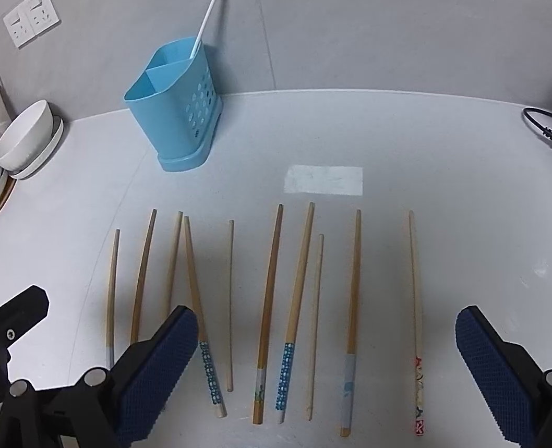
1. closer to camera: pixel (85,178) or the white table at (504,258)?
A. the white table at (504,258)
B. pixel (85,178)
A.
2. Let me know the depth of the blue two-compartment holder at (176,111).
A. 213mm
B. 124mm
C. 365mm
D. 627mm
C.
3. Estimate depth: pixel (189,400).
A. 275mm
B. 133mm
A.
